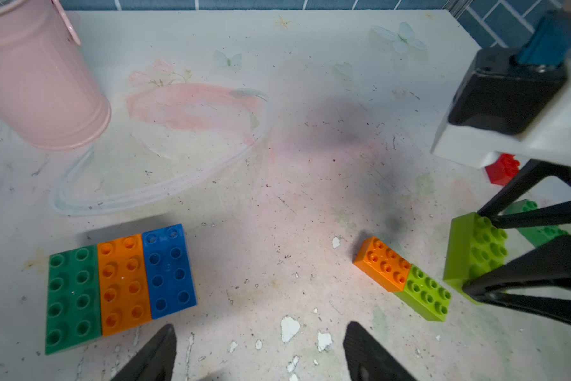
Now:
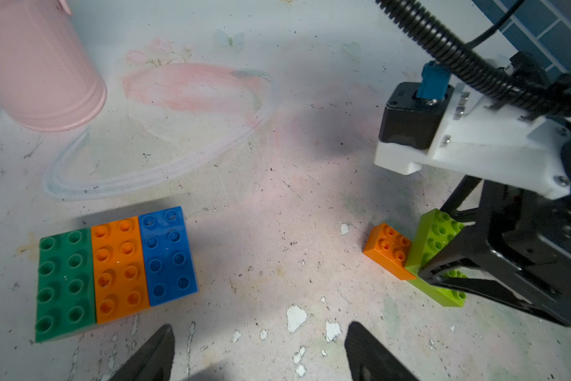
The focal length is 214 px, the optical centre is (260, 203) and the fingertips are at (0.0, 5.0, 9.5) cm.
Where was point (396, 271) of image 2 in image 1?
[384, 283]
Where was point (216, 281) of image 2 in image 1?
[214, 294]
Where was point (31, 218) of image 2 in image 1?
[39, 234]
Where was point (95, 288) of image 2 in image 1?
[101, 303]
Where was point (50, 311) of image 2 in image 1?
[59, 325]
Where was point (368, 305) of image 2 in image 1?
[358, 316]
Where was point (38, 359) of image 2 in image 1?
[44, 370]
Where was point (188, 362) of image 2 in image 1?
[187, 371]
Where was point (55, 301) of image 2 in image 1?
[64, 316]
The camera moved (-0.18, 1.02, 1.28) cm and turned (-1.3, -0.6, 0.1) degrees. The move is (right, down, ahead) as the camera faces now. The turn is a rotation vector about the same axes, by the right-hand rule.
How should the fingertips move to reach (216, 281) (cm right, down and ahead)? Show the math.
In image 1: (214, 294)
Lens distortion: small
Corrected for the turn = (214, 294) rotated by (1.3, 0.6, -0.1) degrees = (217, 288)
Parallax in y = 288 − 281 = 7 px, too small to triangulate
Depth ≈ 19.3 cm
Right of the camera ≈ -3.9 cm
Down from the camera ≈ 6.5 cm
Offset = (right, down, depth) − fingertips = (-3.9, 6.5, 19.3) − (0.0, 5.0, 9.5) = (-3.9, 1.5, 9.8) cm
Between the fingers? no
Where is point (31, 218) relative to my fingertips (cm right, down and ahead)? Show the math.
In image 1: (39, 234)
Lens distortion: small
Corrected for the turn = (39, 234) rotated by (1.3, 0.6, -0.1) degrees = (44, 229)
Parallax in x = 44 − 31 = 13 px
Pixels from centre = 44 − 260 = -216 px
Depth = (focal length × move right − pixels from centre × move ahead) / parallax = (214 × (-0.18) − (-216) × 1.28) / 13 = (-38.52 − (-276.48)) / 13 = 237.96 / 13 = 18.3 cm
Right of the camera ≈ -19.6 cm
Down from the camera ≈ 1.1 cm
Offset = (right, down, depth) − fingertips = (-19.6, 1.1, 18.3) − (0.0, 5.0, 9.5) = (-19.6, -3.9, 8.8) cm
Between the fingers? no
